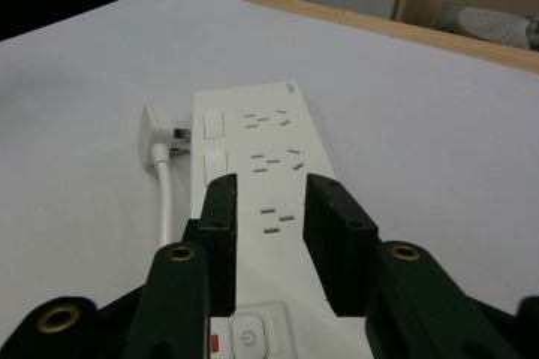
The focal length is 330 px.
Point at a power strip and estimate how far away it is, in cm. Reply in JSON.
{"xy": [256, 141], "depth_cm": 21.3}
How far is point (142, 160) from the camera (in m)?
0.240
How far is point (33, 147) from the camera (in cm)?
26.5
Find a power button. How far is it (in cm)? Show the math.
Pixel: (247, 325)
Edge pixels: (232, 338), (263, 334)
Size in the image = sqrt((263 - 232)**2 + (338 - 334)**2) = 31 px
Real size ~ 1.2 cm
Depth = focal length * real size / size in the image = 330 * 1.2 / 31 = 12.8 cm
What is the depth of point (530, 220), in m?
0.187
